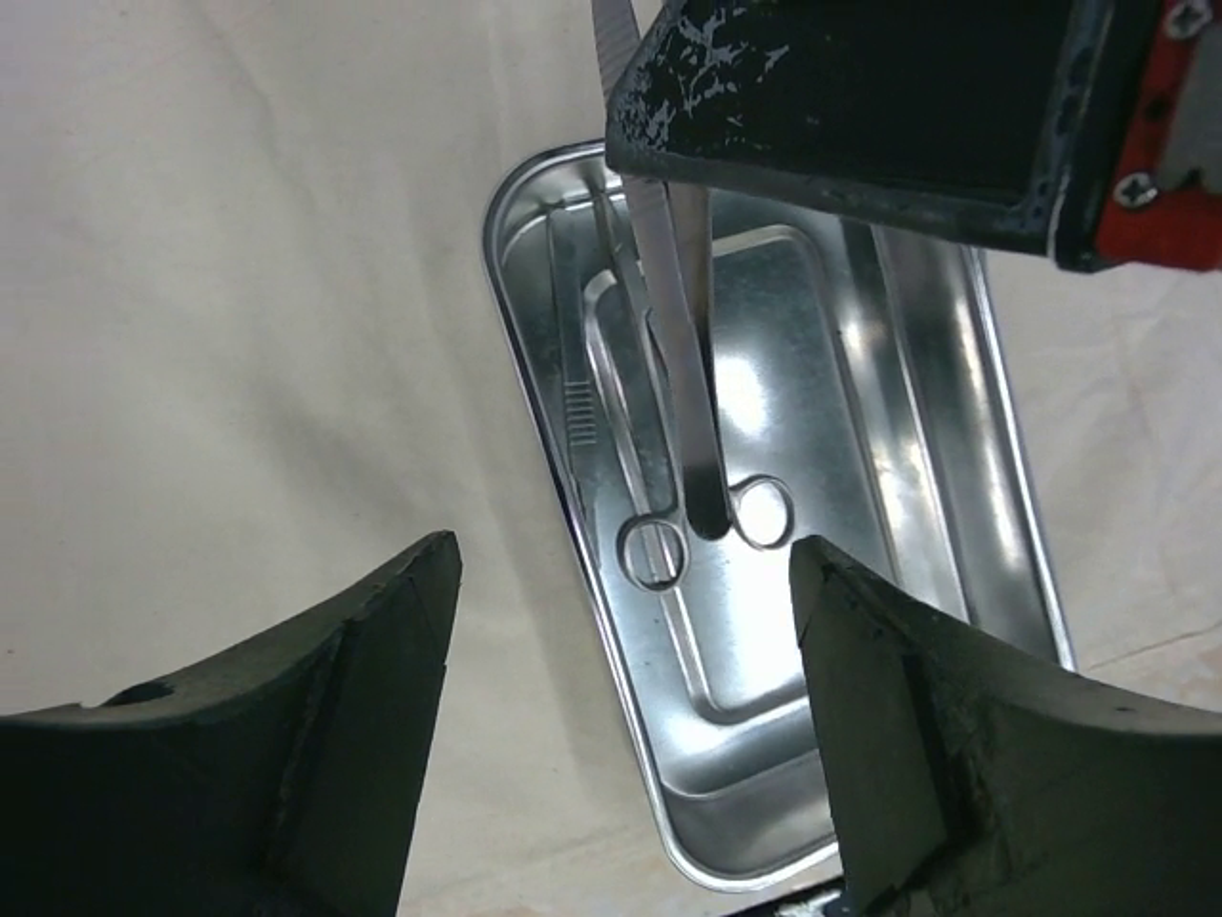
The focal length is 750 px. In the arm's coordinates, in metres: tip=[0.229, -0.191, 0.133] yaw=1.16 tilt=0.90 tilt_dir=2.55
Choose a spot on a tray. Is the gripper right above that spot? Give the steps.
Tray: at (871, 434)
Spot straight below the gripper: (556, 516)
Offset right in the picture ≈ 0.121 m
Offset up in the picture ≈ 0.030 m
Picture right, in the arm's axes = (cos(yaw), sin(yaw)) = (cos(1.16), sin(1.16)) = (0.399, 0.917)
Picture up, in the arm's axes = (-sin(yaw), cos(yaw)) = (-0.917, 0.399)
Move = offset right · picture right + offset up · picture up = 0.121 · (0.399, 0.917) + 0.030 · (-0.917, 0.399) = (0.021, 0.123) m
Goal = tip + move = (0.229, -0.191) + (0.021, 0.123) = (0.250, -0.068) m
Distance to move = √(0.021² + 0.123²) = 0.125 m
Lined up (within 0.02 m)? 0.125 ≥ 0.02, so no
